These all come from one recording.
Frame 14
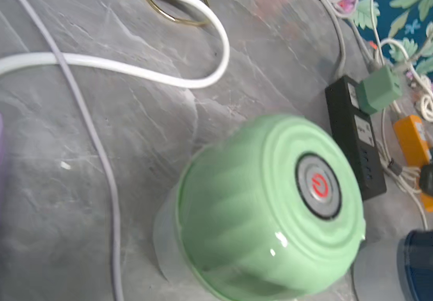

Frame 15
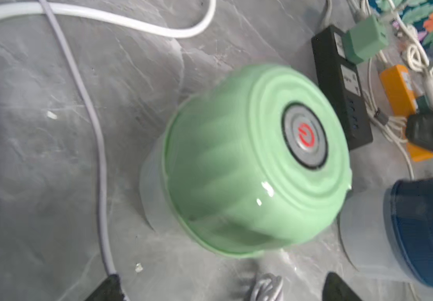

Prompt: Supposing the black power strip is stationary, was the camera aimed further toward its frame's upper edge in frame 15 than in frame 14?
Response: no

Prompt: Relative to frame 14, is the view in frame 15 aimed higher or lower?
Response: lower

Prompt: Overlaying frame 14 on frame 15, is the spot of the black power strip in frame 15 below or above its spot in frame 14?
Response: above

